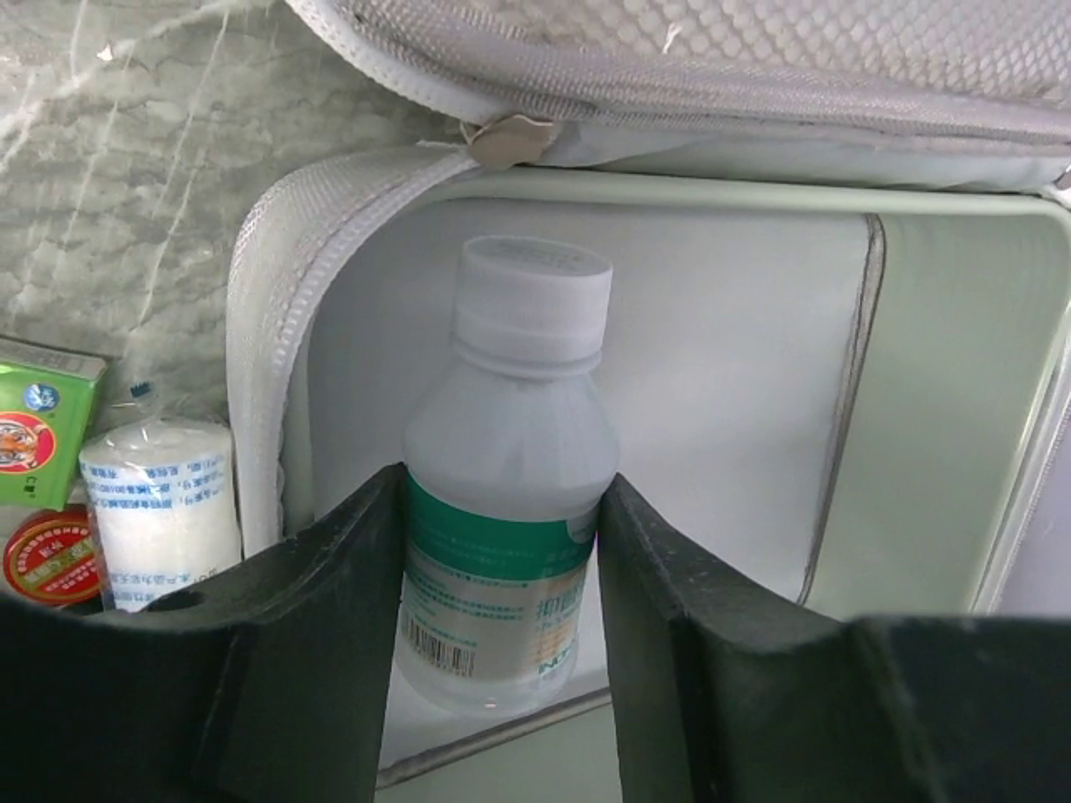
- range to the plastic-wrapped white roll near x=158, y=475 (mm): 152
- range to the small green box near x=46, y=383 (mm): 144
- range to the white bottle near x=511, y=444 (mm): 119
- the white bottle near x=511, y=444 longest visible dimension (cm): 10
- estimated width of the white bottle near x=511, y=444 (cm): 4
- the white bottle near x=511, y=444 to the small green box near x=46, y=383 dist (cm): 11
